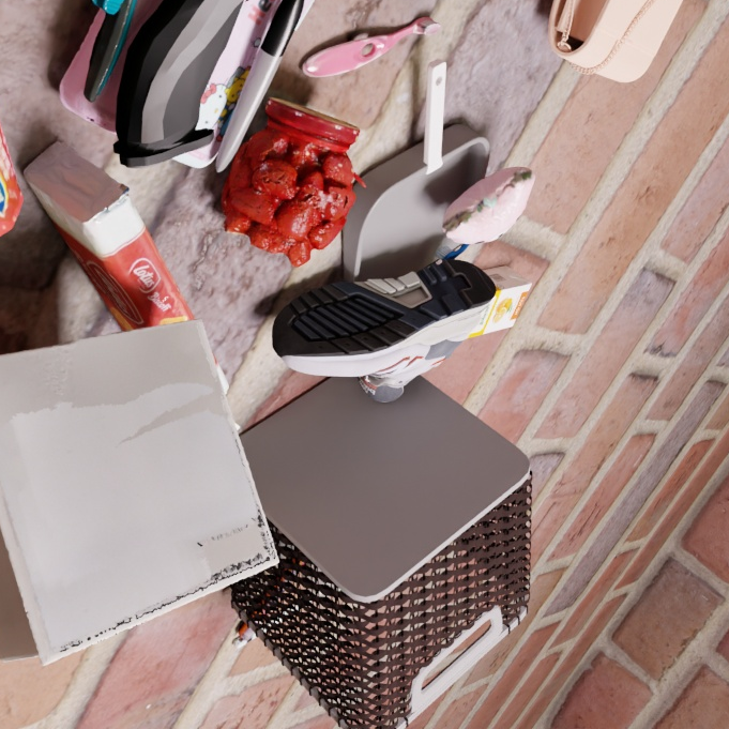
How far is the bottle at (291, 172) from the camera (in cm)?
72.5
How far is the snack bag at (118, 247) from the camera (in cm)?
67.5
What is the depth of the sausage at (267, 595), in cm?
114.8
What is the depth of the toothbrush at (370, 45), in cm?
74.7
